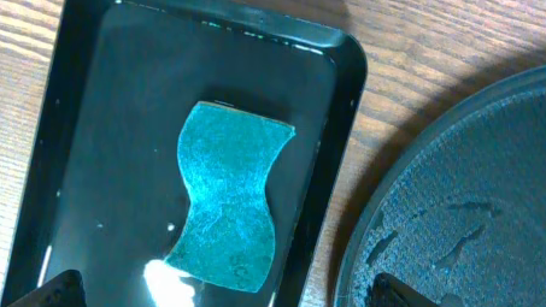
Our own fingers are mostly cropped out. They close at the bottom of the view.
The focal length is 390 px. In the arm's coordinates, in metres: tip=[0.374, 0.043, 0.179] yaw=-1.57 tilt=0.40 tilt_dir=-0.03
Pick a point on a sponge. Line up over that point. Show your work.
Sponge: at (227, 208)
Going straight down, the gripper lands at: (222, 191)
Error right in the picture ~ 0.003 m
Error up in the picture ~ -0.012 m
Picture right, in the arm's axes = (cos(yaw), sin(yaw)) = (cos(-1.57), sin(-1.57)) = (0.001, -1.000)
Picture up, in the arm's axes = (-sin(yaw), cos(yaw)) = (1.000, 0.001)
Move = error right * picture right + error up * picture up = 0.003 * (0.001, -1.000) + (-0.012) * (1.000, 0.001) = (-0.012, -0.003) m
New position = tip + move = (0.374, 0.043) + (-0.012, -0.003) = (0.362, 0.040) m
Distance to move = sqrt((-0.012)**2 + (-0.003)**2) = 0.012 m
Lined up before the move (within 0.02 m)? 0.012 < 0.02, so yes
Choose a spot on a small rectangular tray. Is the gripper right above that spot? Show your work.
Small rectangular tray: at (69, 154)
Going straight down, the gripper lands at: (222, 191)
Error right in the picture ~ -0.110 m
Error up in the picture ~ 0.021 m
Picture right, in the arm's axes = (cos(yaw), sin(yaw)) = (cos(-1.57), sin(-1.57)) = (0.001, -1.000)
Picture up, in the arm's axes = (-sin(yaw), cos(yaw)) = (1.000, 0.001)
Move = error right * picture right + error up * picture up = -0.110 * (0.001, -1.000) + 0.021 * (1.000, 0.001) = (0.021, 0.110) m
New position = tip + move = (0.374, 0.043) + (0.021, 0.110) = (0.395, 0.153) m
Distance to move = sqrt(0.021**2 + 0.110**2) = 0.112 m
Lined up (within 0.02 m)? 0.112 >= 0.02, so no
